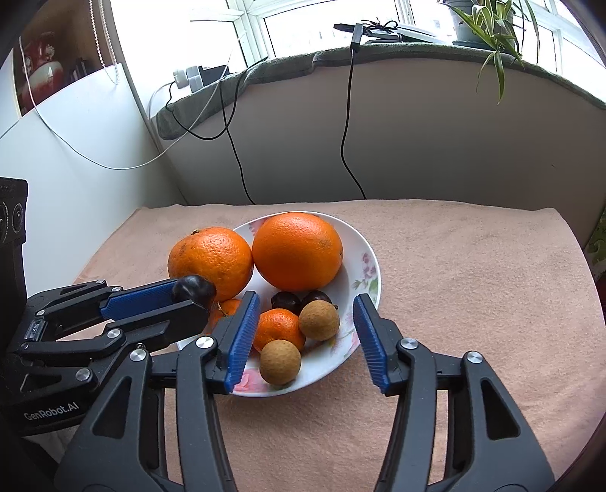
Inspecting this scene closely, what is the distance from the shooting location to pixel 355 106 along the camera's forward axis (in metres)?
0.311

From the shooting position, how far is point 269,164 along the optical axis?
430 mm

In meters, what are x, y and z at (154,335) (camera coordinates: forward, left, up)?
(0.079, 0.065, -0.041)

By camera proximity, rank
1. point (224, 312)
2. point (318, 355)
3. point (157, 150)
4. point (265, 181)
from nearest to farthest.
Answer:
point (318, 355), point (224, 312), point (265, 181), point (157, 150)

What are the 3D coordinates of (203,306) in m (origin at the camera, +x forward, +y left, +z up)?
(0.105, 0.051, -0.034)

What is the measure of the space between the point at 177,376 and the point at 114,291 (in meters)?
0.093

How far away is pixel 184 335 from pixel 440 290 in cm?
18.5

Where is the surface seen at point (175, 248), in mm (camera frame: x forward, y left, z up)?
(164, 101, -7)

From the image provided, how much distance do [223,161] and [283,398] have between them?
45.6 cm

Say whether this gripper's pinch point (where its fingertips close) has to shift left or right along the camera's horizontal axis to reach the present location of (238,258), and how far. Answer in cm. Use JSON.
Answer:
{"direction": "left", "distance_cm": 5.0}

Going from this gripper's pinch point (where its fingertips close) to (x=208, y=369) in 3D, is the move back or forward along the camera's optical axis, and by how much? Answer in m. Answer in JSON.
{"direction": "back", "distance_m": 0.067}

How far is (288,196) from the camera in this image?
0.469 m

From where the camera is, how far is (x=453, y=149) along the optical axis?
0.300m

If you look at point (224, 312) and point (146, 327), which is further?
point (224, 312)

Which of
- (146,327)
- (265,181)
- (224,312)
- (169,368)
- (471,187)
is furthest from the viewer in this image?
(265,181)

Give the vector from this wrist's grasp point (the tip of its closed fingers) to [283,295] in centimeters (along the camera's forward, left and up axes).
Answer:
(4.7, 1.7, -0.7)

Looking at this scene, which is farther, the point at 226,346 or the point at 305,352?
the point at 305,352

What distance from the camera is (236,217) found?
317 millimetres

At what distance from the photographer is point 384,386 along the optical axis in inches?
2.55

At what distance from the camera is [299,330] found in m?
0.143

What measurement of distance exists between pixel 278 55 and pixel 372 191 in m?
1.006

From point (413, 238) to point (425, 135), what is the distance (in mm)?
201

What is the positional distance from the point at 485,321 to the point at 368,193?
31.3 cm

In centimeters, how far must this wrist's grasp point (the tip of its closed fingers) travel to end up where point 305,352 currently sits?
4.3

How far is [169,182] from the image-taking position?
56.0 cm

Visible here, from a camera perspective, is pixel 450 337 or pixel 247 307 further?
pixel 450 337

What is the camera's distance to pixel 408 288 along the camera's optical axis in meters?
0.177
